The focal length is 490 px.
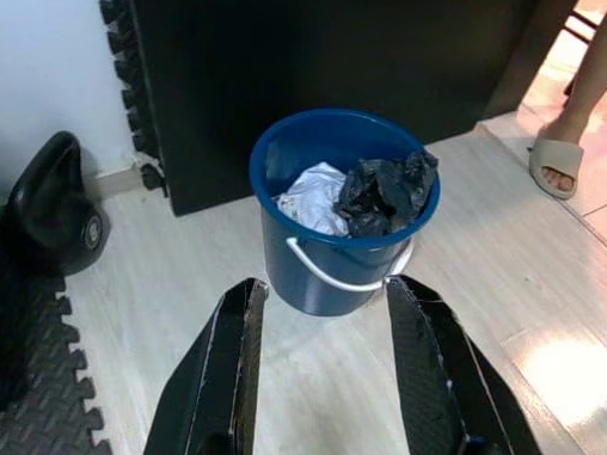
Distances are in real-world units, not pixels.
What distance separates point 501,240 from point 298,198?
1.588 ft

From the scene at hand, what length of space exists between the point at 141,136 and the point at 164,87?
203mm

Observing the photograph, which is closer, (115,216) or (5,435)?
(5,435)

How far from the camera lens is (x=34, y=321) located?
84.0 cm

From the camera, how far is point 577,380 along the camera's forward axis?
2.887 ft

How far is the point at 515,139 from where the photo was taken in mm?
1272

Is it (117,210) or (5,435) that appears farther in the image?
(117,210)

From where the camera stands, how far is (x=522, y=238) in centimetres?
106.9

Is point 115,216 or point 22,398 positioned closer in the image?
point 22,398

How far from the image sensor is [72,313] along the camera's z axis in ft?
2.863

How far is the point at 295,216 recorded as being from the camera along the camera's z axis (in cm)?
84.7

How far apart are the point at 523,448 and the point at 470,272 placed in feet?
3.233

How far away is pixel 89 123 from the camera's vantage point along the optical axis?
888mm

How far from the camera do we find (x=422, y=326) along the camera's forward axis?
0.296 feet

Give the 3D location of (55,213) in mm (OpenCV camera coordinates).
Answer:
(-423, -25, 819)

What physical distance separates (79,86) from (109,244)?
1.021ft

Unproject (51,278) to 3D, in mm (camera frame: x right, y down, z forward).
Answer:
(-467, 95, 895)

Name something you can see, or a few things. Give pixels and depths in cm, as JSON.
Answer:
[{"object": "black kettlebell", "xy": [55, 204], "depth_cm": 82.1}, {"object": "crumpled black bag", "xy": [385, 189], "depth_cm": 80.3}]
